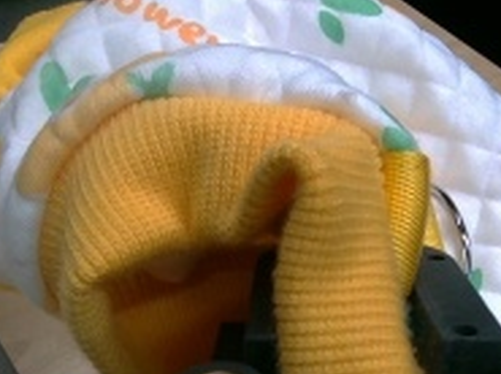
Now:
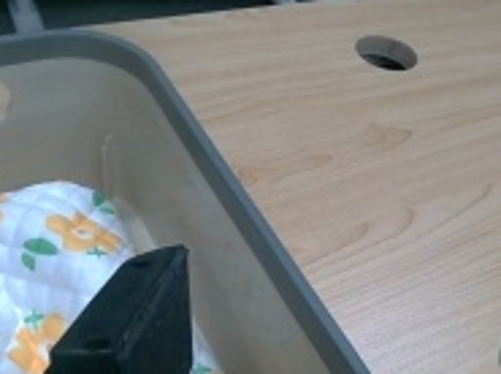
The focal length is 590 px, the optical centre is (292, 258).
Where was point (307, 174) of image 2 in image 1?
hidden
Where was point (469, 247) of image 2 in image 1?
hidden
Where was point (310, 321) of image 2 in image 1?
out of view
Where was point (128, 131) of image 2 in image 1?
out of view
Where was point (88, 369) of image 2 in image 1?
on the gripper
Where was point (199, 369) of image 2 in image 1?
out of view
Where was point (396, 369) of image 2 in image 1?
out of view
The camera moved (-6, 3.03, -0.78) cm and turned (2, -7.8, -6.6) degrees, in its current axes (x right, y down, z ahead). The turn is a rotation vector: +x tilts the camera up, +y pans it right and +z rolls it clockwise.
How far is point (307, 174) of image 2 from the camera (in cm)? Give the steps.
Match in image 1: hidden, so can't triangulate
Depth by eye: about 34.9 cm
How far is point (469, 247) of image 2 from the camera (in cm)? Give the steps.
Match in image 1: hidden, so can't triangulate
Depth by eye: about 33.1 cm
